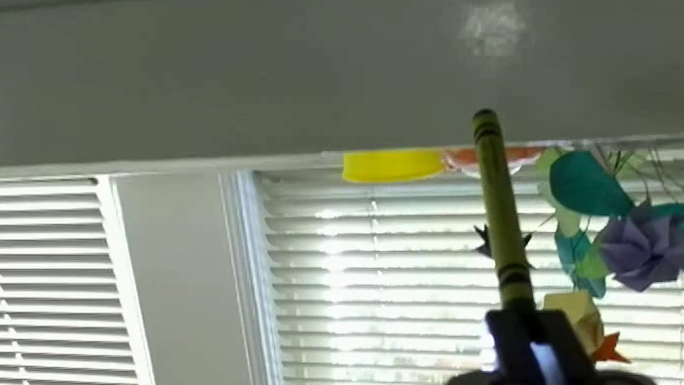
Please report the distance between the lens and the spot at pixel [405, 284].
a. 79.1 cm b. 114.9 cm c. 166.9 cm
a

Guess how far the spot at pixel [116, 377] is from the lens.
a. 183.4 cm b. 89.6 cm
b

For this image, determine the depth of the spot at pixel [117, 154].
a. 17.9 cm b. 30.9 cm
b

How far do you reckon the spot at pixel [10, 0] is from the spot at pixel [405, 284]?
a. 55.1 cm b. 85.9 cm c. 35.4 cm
a

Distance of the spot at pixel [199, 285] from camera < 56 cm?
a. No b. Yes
a

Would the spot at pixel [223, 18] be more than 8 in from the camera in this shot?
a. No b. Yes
b

